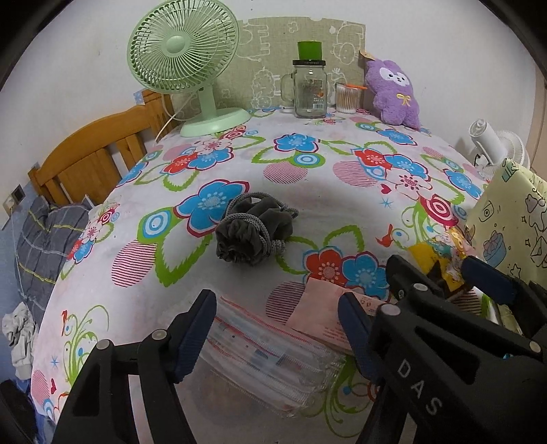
* **the purple plush toy @ (x=386, y=79)–the flowery bedsheet @ (x=373, y=188) distance (centimetres):** 40
* **grip width for the soft grey scrunched cloth @ (x=251, y=232) (centimetres):** 5
* **est. distance the jar @ (x=304, y=87) to the soft grey scrunched cloth @ (x=251, y=232) (centimetres):** 39
